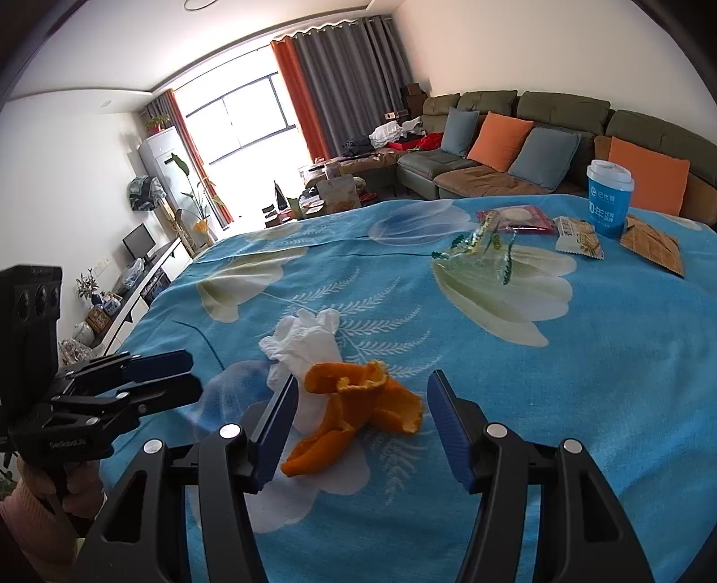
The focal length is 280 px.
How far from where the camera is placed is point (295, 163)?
3.261 meters

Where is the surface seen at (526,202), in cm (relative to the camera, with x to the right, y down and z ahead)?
(20.0, -13.1, 27.1)

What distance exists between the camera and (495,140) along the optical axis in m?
1.298

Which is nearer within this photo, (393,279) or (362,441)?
(362,441)

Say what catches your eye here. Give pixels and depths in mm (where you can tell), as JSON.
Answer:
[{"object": "crumpled white tissue", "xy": [302, 343], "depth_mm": 179}, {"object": "white lid", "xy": [611, 174]}, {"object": "pale snack packet", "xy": [578, 245], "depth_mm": 193}, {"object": "curled orange peel", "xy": [358, 406], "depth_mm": 137}, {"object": "red-and-white packet", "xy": [520, 218], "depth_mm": 246}, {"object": "sofa", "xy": [515, 112], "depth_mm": 1224}]

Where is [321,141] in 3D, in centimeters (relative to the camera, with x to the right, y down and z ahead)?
(-49.4, -211.0, 293.3)

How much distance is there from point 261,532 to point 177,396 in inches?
3.79

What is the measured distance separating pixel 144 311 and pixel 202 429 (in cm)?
214.8

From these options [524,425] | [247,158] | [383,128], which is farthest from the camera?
[247,158]

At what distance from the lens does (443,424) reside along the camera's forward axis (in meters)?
0.093

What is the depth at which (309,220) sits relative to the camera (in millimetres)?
396

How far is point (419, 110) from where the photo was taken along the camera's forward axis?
8.128 feet

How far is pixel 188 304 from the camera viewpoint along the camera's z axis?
0.999ft

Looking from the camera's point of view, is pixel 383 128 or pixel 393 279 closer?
pixel 393 279

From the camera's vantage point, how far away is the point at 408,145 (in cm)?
215.4

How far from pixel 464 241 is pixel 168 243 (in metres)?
3.126

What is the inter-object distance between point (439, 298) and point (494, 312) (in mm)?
43

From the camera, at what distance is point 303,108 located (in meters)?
2.616
